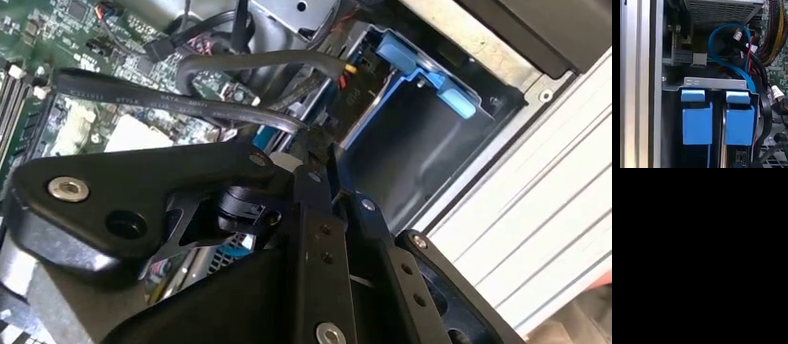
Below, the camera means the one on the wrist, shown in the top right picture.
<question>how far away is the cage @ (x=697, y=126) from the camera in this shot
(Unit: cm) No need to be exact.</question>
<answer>17 cm.</answer>
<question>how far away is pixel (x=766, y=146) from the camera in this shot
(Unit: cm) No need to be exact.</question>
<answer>31 cm.</answer>
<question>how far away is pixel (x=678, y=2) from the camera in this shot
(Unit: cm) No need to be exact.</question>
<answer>17 cm.</answer>
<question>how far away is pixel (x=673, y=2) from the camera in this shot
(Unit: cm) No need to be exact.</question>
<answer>16 cm.</answer>
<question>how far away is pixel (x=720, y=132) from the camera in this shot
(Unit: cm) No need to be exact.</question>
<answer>18 cm.</answer>
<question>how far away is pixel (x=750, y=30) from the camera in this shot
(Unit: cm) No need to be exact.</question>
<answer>28 cm.</answer>
